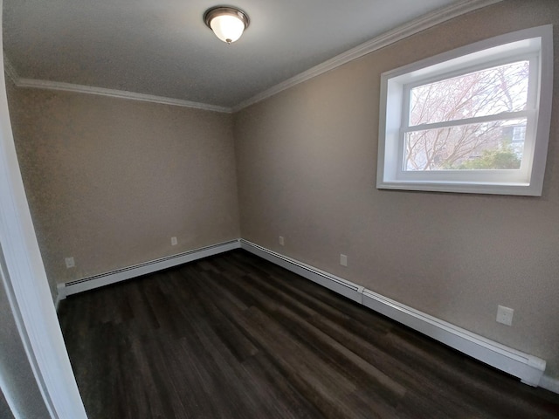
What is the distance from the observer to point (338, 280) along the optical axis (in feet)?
7.82

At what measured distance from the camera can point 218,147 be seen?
355 centimetres

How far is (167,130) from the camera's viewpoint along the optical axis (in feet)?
10.0

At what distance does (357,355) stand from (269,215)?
204 cm

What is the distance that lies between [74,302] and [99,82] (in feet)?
7.90

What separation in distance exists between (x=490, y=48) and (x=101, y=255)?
403 cm

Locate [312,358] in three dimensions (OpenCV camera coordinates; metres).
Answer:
(0.24, 1.09, 1.62)

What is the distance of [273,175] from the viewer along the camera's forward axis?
305cm

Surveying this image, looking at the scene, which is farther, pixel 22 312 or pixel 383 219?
pixel 383 219

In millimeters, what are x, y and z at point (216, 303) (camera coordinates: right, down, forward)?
(-666, 987, 2336)

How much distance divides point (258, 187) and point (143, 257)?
1861 millimetres

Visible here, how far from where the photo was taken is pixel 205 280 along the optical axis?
112 inches

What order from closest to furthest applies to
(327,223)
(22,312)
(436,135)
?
(22,312)
(436,135)
(327,223)

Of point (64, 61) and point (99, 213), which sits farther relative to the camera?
point (99, 213)

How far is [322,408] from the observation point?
4.23ft

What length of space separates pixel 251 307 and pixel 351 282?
3.47 feet

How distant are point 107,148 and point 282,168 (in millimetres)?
2120

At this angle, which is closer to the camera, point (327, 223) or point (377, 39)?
point (377, 39)

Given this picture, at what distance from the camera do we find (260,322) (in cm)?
202

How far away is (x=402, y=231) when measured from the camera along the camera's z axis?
1870mm

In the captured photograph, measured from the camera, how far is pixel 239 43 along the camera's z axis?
178 centimetres

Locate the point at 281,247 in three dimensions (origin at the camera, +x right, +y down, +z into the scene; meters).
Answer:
(0.03, 0.54, 3.14)

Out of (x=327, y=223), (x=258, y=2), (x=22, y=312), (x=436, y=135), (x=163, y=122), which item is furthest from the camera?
(x=163, y=122)
